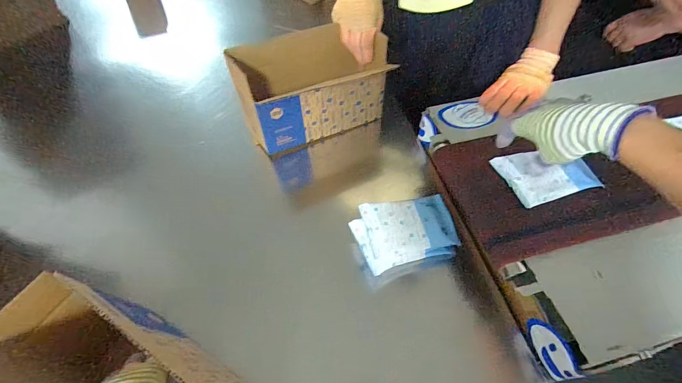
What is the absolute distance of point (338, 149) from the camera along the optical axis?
68.9 centimetres

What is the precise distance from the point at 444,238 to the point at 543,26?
42.7 centimetres

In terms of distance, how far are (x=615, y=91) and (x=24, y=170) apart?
1.81 meters

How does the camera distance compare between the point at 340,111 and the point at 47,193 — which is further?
the point at 47,193

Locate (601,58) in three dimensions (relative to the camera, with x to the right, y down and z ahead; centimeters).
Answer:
(70.8, -36.3, 88.6)

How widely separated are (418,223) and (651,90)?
0.68 m

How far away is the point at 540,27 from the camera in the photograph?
57.4 centimetres

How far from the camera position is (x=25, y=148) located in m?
1.09

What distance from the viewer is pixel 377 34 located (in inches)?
21.54

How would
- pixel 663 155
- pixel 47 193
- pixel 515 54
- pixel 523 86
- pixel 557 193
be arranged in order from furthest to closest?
pixel 47 193, pixel 515 54, pixel 523 86, pixel 557 193, pixel 663 155

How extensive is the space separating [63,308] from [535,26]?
2.641 ft

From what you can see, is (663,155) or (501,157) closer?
(663,155)

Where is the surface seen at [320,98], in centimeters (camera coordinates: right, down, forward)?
(-3.5, -16.2, 56.4)

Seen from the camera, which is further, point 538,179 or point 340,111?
point 340,111

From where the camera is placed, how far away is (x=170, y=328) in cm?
42.1

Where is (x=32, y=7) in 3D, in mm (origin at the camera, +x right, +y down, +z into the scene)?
(-852, -508, 899)

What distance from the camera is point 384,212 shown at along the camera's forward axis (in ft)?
1.56

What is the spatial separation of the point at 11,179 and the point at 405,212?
136.1 centimetres

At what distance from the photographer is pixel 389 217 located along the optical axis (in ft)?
1.55

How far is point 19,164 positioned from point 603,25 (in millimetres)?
1836

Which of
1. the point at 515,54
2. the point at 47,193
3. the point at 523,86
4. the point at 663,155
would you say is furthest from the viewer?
the point at 47,193

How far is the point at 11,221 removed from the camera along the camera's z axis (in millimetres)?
1093

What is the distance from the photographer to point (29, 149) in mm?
1091
